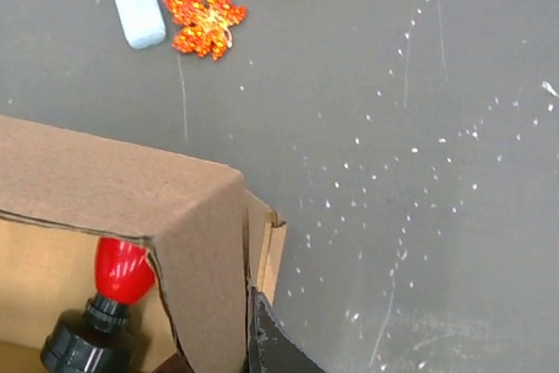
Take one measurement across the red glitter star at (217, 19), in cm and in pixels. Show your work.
Real size ≈ 3.6 cm
Opposite edges: (184, 27), (245, 14)
Size in pixels = √((245 - 184)² + (27 - 14)²) = 62 px
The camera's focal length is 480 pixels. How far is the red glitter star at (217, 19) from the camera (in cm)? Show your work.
Depth = focal length · real size / size in pixels = 480 · 3.6 / 62 = 27.9 cm
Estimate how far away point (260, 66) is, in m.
0.274
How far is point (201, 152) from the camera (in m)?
0.267
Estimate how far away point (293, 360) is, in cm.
9.4
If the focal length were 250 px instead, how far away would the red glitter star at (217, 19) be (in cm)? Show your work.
Depth = focal length · real size / size in pixels = 250 · 3.6 / 62 = 14.5 cm
